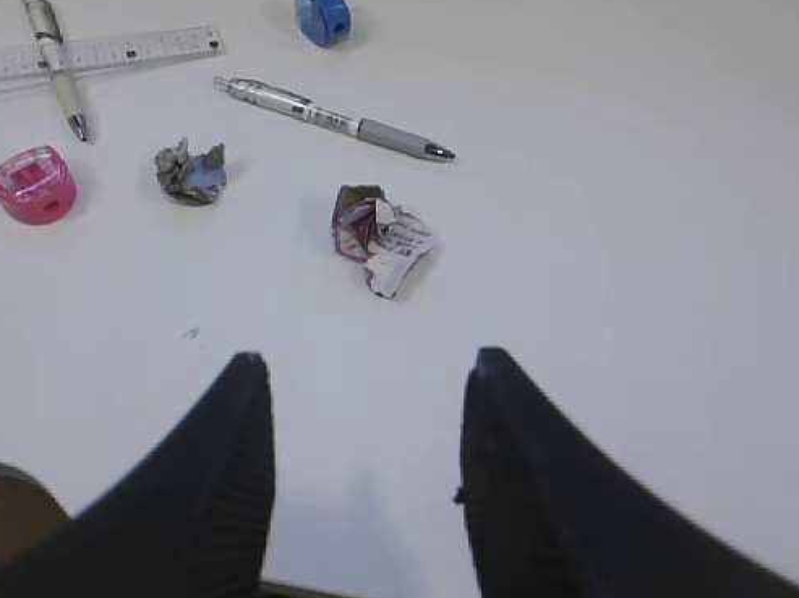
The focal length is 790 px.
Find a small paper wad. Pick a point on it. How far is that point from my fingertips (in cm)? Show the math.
Where the fingertips would meet: at (363, 372), depth ≈ 12.1 cm
Small paper wad: at (376, 235), depth ≈ 39.2 cm
Ahead = object depth - fingertip depth = 39.2 - 12.1 = 27.1 cm
Right of the fingertips ≈ 0.4 cm
Down from the fingertips ≈ -1.1 cm
Straight-line distance = √(ahead² + right² + down²) = √(27.1² + 0.4² + (-1.1)²) = 27.1 cm
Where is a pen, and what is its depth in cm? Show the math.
Position in the image: (255, 91)
Opposite edges: (214, 79), (452, 158)
Size in pixels = √((452 - 214)² + (158 - 79)²) = 251 px
Actual size ≈ 15.2 cm
Depth = focal length × actual size / size in pixels = 790 × 15.2 / 251 = 47.8 cm
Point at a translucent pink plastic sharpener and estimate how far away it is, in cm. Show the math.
Position in the image: (34, 187)
Opposite edges: (18, 156), (51, 221)
Size in pixels = √((51 - 18)² + (221 - 156)²) = 73 px
Actual size ≈ 3.9 cm
Depth = focal length × actual size / size in pixels = 790 × 3.9 / 73 = 42.2 cm
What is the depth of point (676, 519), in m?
0.076
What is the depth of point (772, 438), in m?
0.344
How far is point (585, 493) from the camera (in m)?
0.079
